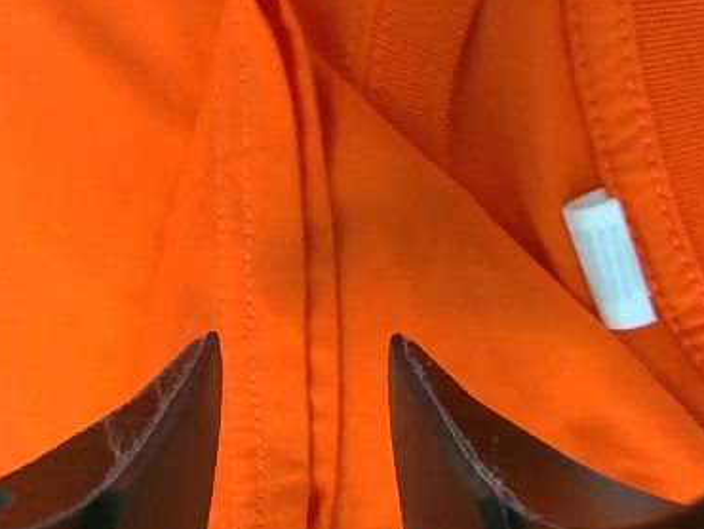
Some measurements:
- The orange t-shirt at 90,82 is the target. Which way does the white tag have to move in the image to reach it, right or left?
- left
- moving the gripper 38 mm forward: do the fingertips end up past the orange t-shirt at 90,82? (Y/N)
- N
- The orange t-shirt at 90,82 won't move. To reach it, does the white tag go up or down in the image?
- up
